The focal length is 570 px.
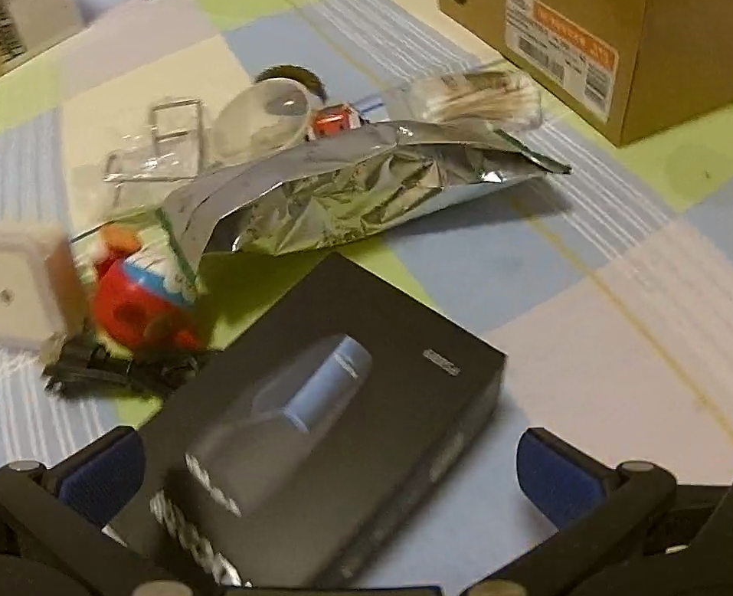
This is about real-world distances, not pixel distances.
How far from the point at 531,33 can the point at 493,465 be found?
26.4 cm

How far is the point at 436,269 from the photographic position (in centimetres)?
25.4

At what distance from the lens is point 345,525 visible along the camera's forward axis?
0.144 meters

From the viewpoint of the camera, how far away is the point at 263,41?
1.299 ft

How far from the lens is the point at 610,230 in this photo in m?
0.263

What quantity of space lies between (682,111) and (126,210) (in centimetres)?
32.4

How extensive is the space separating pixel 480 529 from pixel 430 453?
0.046m

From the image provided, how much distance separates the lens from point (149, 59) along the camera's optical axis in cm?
40.2

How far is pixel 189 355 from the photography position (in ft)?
0.721

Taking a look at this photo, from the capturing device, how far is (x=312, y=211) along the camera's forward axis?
23.1 cm

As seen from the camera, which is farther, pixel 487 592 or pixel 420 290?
pixel 420 290

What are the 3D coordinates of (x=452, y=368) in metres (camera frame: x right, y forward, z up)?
(0.026, 0.171, -0.021)

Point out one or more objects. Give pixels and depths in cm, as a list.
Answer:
- checked tablecloth (616, 297): 24.1 cm
- white cube (15, 289): 21.5 cm
- black box (325, 412): 16.4 cm

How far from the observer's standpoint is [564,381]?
0.217 m

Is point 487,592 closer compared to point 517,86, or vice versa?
point 487,592

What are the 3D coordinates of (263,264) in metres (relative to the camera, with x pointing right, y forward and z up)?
(-0.047, 0.262, 0.015)

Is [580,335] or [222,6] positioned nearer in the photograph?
[580,335]

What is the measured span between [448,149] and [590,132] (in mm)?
120
